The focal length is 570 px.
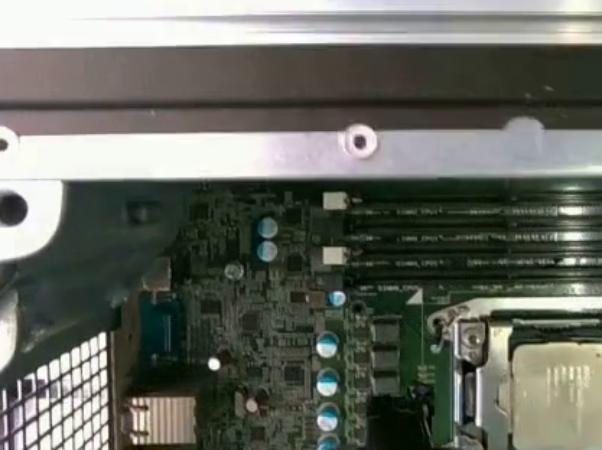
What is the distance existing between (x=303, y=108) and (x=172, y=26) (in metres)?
0.194

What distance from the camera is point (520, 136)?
7.7cm

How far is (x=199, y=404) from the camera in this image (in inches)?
8.55

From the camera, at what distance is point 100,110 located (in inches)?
3.24

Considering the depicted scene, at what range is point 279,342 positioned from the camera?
0.236m

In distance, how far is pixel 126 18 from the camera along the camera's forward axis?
251mm

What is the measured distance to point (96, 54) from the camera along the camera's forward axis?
0.265ft

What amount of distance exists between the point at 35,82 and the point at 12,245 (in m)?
0.024

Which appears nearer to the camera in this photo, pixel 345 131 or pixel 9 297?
pixel 345 131

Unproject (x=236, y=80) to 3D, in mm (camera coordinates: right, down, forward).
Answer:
(-9, -20, 79)

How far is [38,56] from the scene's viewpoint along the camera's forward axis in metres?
0.082

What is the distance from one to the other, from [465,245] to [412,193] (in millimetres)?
30

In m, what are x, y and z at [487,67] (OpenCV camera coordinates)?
(0.026, -0.022, 0.076)

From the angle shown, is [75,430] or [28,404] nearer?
[28,404]

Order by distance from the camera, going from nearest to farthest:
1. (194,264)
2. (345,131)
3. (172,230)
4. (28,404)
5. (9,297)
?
1. (345,131)
2. (9,297)
3. (28,404)
4. (172,230)
5. (194,264)

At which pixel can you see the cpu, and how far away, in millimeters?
(570, 394), 218 millimeters

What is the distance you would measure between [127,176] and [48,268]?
0.040m

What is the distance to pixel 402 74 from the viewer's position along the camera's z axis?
3.04 inches
